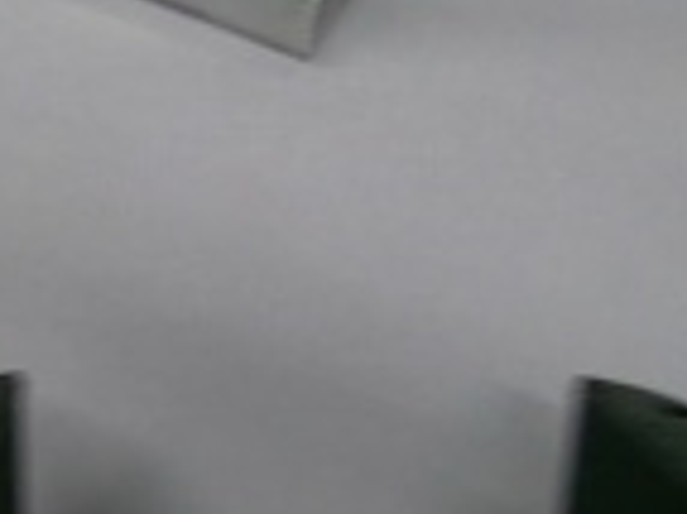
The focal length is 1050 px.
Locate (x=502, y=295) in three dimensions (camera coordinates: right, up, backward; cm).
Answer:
(1.9, -0.5, -13.3)

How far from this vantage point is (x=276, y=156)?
141 mm

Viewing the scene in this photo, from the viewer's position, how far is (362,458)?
11.8 cm

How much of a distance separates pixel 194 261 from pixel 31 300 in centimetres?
2.1

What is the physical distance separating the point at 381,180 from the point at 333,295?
0.019 meters

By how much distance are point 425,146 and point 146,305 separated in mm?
44

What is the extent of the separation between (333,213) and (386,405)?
2.8 cm

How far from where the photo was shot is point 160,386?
0.120 metres

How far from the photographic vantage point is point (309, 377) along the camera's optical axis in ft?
0.404

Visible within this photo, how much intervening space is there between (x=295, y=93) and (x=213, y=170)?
1.8 centimetres

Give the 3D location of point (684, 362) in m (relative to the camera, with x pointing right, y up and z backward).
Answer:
(0.040, -0.013, -0.130)

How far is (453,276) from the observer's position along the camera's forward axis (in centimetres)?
13.3

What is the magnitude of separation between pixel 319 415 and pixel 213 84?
52 mm

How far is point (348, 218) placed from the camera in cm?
13.7

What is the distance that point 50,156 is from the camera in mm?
137

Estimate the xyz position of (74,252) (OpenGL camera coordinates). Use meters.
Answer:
(-0.034, 0.001, -0.129)

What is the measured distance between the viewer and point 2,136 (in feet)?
0.453

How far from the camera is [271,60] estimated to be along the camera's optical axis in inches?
5.94

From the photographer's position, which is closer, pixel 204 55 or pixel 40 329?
pixel 40 329
